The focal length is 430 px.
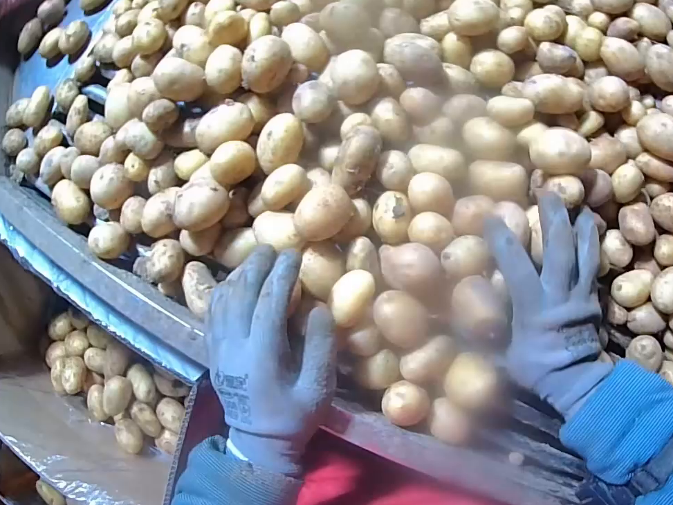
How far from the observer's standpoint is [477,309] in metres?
0.325

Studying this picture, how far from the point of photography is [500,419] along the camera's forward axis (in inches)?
14.94

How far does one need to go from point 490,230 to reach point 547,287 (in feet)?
0.210

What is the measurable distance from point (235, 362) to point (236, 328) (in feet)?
0.079

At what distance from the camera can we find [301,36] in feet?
1.230

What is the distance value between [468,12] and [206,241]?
1.053 ft

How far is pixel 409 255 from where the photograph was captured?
1.065 ft

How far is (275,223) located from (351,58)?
0.160m

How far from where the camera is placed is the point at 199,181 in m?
0.362

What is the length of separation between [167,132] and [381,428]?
0.342m

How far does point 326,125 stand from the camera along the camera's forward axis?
0.411m

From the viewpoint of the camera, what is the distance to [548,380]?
302 mm

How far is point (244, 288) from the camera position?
313 millimetres

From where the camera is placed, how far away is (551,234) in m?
0.291

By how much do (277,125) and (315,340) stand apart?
0.183 meters

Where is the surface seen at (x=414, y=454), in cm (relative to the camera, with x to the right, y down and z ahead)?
(6.0, 17.2, 33.0)

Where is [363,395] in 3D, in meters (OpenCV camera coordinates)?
(0.023, 0.136, 0.396)

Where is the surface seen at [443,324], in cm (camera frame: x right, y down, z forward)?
(8.8, 6.0, 34.3)
